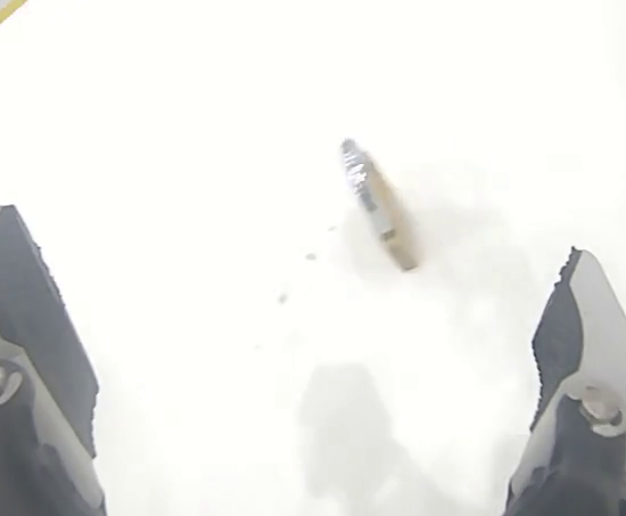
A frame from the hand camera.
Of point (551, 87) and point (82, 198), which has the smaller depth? point (551, 87)
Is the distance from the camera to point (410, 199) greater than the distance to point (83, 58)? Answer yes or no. no
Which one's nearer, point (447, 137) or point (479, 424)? point (479, 424)
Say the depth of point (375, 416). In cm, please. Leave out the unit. 23.0
